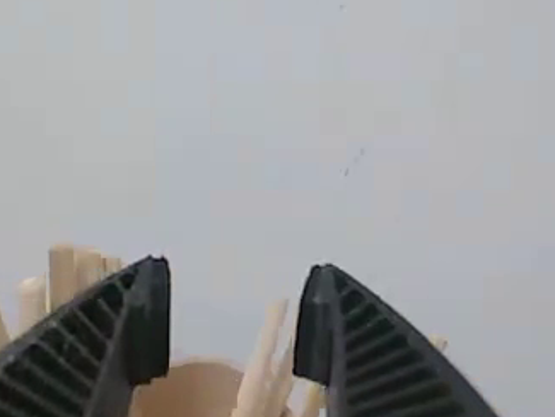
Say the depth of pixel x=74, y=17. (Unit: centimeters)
44.6 cm.

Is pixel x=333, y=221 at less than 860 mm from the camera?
Yes

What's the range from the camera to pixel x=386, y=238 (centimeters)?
40.2 cm, roughly.

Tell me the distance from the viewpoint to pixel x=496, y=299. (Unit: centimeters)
39.0 cm.

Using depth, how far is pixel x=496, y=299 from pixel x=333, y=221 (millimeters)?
Somewhere around 87 mm.

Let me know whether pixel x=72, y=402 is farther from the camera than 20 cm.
No

